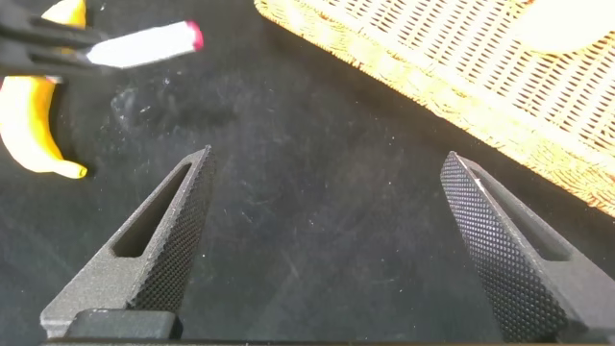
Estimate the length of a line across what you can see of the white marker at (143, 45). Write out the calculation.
Real size: about 2.3 cm
Endpoints: (140, 31), (148, 62)
Size in pixels = sqrt((148 - 140)^2 + (62 - 31)^2) = 32 px
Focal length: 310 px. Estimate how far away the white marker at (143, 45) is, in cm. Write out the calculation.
Distance from the camera = focal length * real size / size in pixels = 310 * 2.3 / 32 = 22.3 cm
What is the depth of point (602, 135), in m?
0.251
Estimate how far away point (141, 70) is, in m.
0.318
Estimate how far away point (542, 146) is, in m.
0.212
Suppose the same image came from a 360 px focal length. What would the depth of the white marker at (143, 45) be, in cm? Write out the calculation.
Distance from the camera = focal length * real size / size in pixels = 360 * 2.3 / 32 = 25.9 cm
